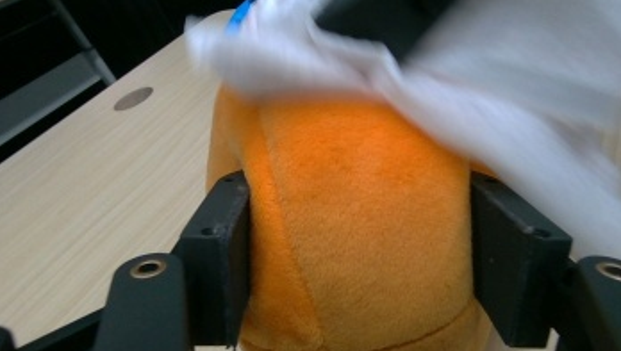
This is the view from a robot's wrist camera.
Question: distance camera point (x=343, y=228)
Use a full sentence.
Answer: In this image, the depth of point (x=343, y=228) is roughly 7.9cm.

Question: Work out how far point (x=261, y=95) is from the camera's viewpoint. Use a full sentence.
Answer: The distance from the camera to point (x=261, y=95) is 8.3cm.

Question: Please estimate how far point (x=115, y=106) lies from the orange plush toy @ (x=357, y=225). Use a full sentence.
Answer: The straight-line distance between point (x=115, y=106) and the orange plush toy @ (x=357, y=225) is 46.1cm.

Question: Tell me how much more distant point (x=115, y=106) is than the orange plush toy @ (x=357, y=225). Use a full sentence.
Answer: The additional distance from the camera to point (x=115, y=106), beyond the orange plush toy @ (x=357, y=225), is 38.3cm.

Question: How far is point (x=554, y=300) from me, looking through this camera? Use a full sentence.
Answer: Relative to the camera, point (x=554, y=300) sits at a depth of 7.1cm.

Question: depth from camera for point (x=439, y=282)
Use a full sentence.
Answer: The distance between the lens and point (x=439, y=282) is 8.0cm.

